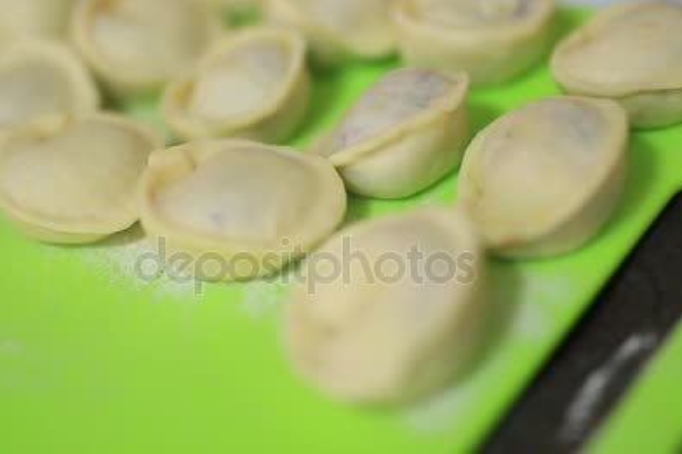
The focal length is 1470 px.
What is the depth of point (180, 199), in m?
0.290
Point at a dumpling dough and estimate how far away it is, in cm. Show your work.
Position in the image: (237, 206)
Edge pixels: (140, 209), (345, 204)
Span in the image = √((345 - 140)² + (209 - 204)²) = 205 px
True span ≈ 4.0 cm
Distance = focal length · true span / span in the image = 1470 · 4.0 / 205 = 28.7 cm
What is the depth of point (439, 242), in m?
0.266
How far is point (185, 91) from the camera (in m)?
0.330
